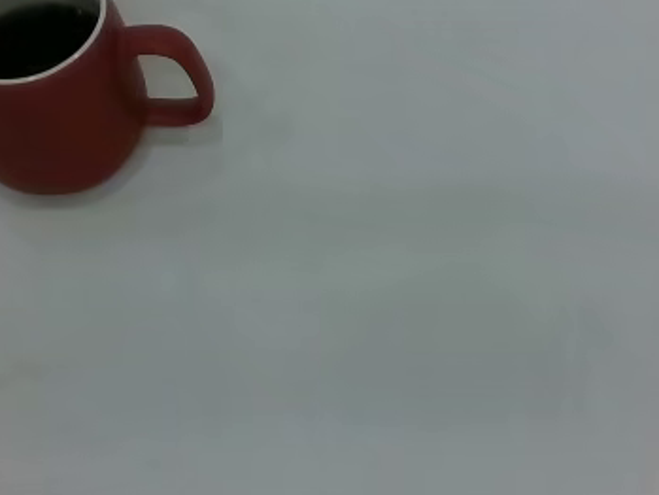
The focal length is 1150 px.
So how far away from us is the cup seen at (40, 110) in this picture? Roughly 515 mm from the viewpoint.
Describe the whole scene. A dark red mug sits at the top left on a plain, pale grey surface, partly cut off by the edge of the photo. Its handle points to the right. The rest of the surface is empty.
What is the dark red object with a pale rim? It is a mug with a dark inside.
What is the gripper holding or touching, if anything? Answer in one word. Nothing
Give me the range from the camera to the spot at pixel (427, 250). It's 555 mm away.
